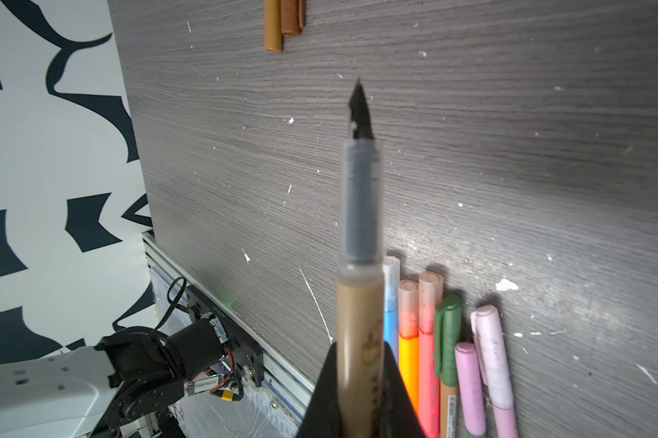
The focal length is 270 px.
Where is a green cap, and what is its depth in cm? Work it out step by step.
Position in the image: (448, 316)
Edges: (444, 384), (449, 295)
Size in pixels = √((449 - 444)² + (384 - 295)²) = 89 px
True size ≈ 5.8 cm
Depth = focal length × true size / size in pixels = 270 × 5.8 / 89 = 17.6 cm
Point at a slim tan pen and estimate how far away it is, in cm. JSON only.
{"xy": [273, 38], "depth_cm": 20.6}
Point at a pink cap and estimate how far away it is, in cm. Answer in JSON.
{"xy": [429, 280], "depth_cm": 17.3}
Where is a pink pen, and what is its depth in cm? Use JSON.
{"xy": [485, 319], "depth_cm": 15.3}
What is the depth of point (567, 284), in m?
0.136
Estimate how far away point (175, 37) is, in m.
0.317
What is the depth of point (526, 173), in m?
0.136
